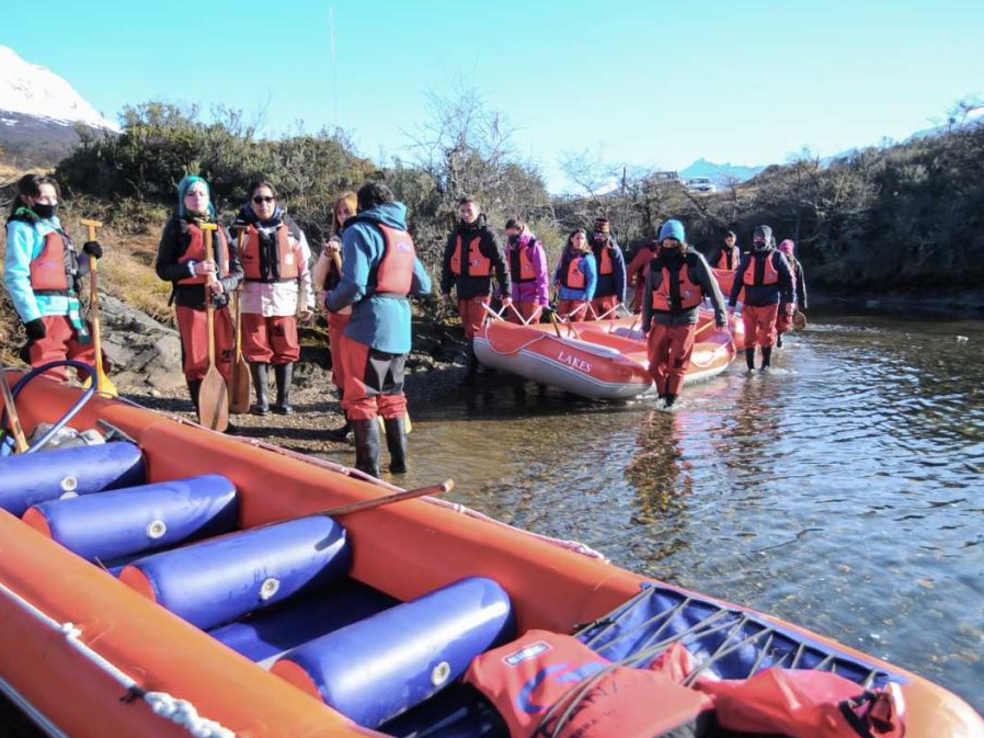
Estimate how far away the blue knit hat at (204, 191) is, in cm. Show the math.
Endpoints: (196, 175), (196, 216)
Real span ~ 29.9 cm
Span in pixels = 216 - 175 = 41 px
Focal length ~ 770 px
Distance = focal length * real span / span in pixels = 770 * 29.9 / 41 = 561.5 cm
